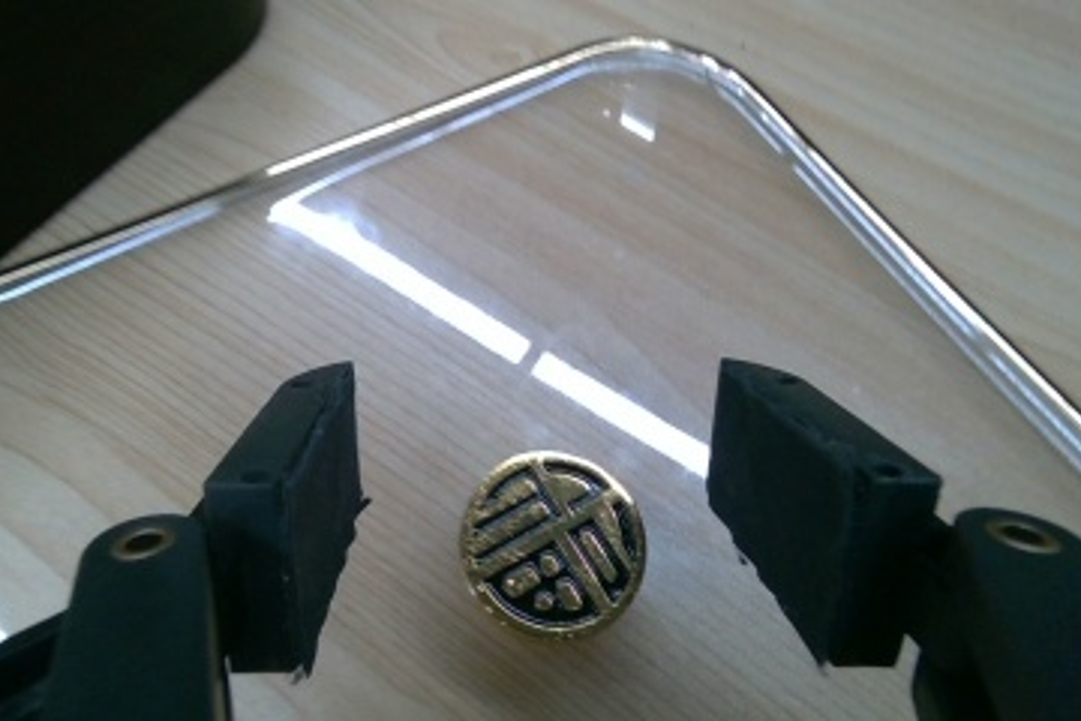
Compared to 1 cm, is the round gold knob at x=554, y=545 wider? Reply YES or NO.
YES.
